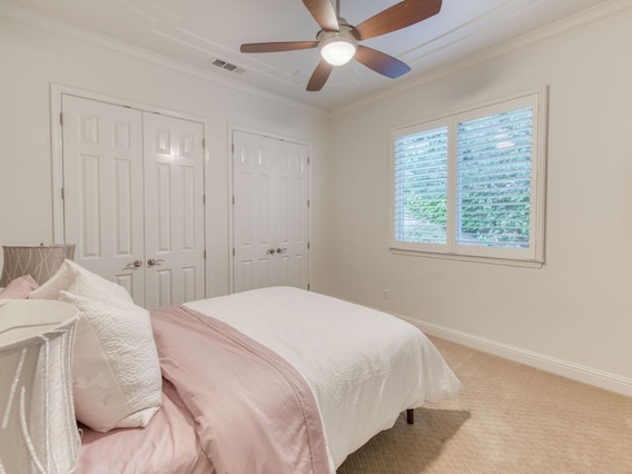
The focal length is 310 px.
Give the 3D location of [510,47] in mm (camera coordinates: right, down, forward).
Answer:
(1758, -1720, 2860)

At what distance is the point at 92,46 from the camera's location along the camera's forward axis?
265 cm

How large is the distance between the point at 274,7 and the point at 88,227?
2362 millimetres

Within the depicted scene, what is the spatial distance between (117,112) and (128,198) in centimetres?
78

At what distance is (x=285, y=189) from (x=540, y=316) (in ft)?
10.0

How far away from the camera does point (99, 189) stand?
107 inches

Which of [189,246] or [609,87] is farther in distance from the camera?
[189,246]

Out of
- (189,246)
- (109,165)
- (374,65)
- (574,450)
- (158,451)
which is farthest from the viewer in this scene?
(189,246)

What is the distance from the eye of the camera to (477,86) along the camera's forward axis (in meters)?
3.12

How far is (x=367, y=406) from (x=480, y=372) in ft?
5.60

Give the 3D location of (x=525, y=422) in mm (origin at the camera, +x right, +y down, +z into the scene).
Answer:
(1370, 1214, 2064)

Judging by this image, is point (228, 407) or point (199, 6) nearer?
point (228, 407)

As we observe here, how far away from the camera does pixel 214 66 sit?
320 cm

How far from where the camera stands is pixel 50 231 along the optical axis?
249cm

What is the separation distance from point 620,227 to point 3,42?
191 inches

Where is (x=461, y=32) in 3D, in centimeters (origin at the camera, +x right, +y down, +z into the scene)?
(125, -176, 272)

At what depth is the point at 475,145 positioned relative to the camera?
313 centimetres

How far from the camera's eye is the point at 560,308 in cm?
270

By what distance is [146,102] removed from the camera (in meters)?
2.95

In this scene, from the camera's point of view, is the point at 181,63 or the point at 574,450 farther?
the point at 181,63

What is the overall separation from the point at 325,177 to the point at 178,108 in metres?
2.21

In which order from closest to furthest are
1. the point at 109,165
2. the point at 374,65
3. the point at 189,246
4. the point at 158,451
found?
the point at 158,451
the point at 374,65
the point at 109,165
the point at 189,246

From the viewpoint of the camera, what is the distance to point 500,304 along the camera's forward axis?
304cm
